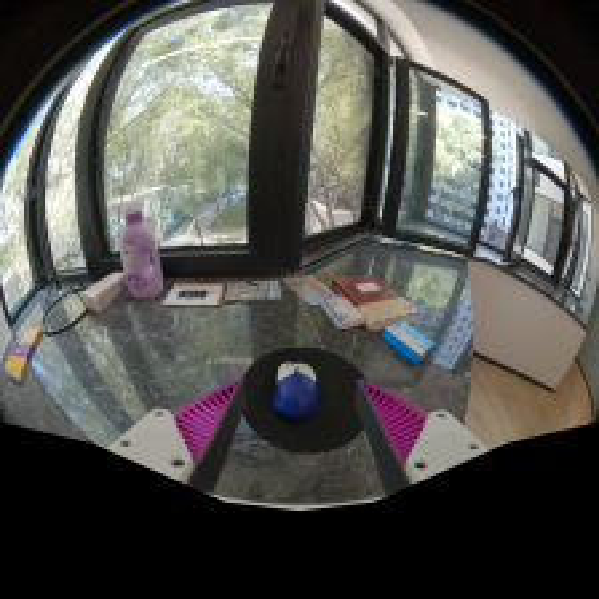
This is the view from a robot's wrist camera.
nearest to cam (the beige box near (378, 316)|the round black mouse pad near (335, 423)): round black mouse pad
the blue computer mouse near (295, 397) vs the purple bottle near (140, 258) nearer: blue computer mouse
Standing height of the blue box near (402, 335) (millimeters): 26
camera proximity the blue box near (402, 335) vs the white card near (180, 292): blue box
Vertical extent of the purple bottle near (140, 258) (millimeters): 249
